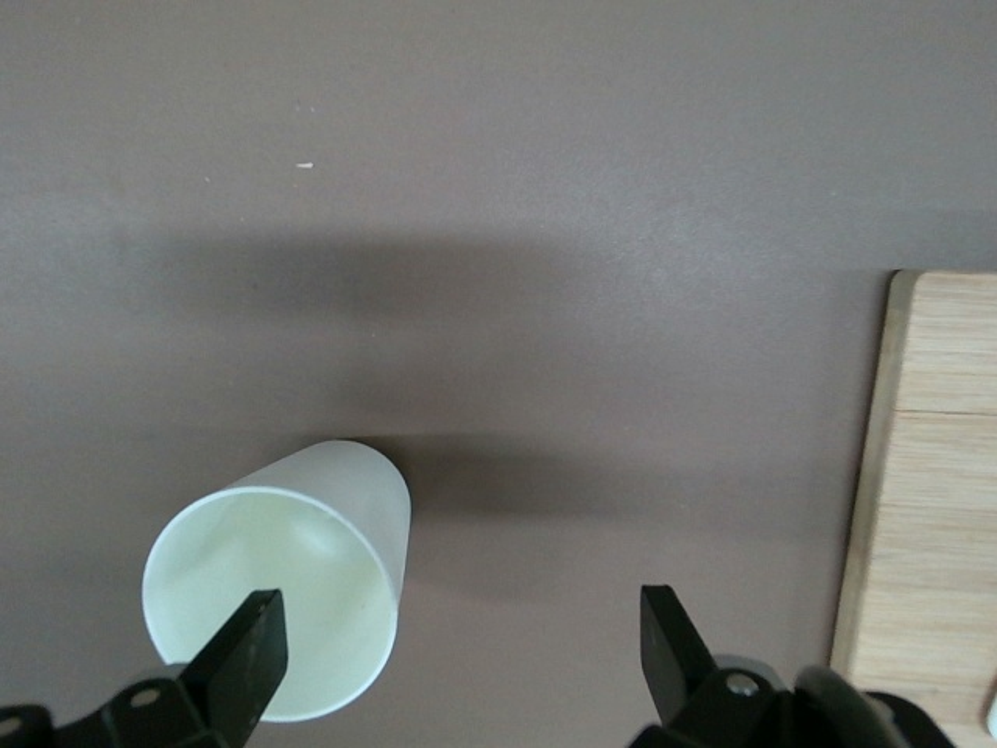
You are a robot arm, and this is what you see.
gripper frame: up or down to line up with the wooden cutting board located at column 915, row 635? down
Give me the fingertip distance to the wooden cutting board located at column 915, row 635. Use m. 0.20 m
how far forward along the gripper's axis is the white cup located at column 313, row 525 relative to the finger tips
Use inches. 4 in
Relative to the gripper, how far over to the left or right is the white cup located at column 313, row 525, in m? 0.07 m to the left
